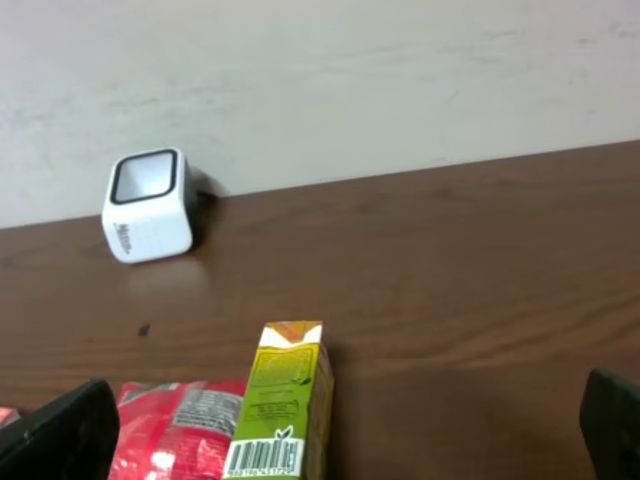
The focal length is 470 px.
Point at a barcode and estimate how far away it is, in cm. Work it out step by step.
Location: (260, 457)
Endpoints: (228, 459), (302, 456)
Apparent size = √((302 - 228)² + (459 - 456)²) = 74 px
Real size ≈ 3.5 cm
Depth = focal length × real size / apparent size = 470 × 3.5 / 74 = 22.2 cm
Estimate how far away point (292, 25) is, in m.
0.522
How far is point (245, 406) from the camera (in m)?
0.243
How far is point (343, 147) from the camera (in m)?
0.596
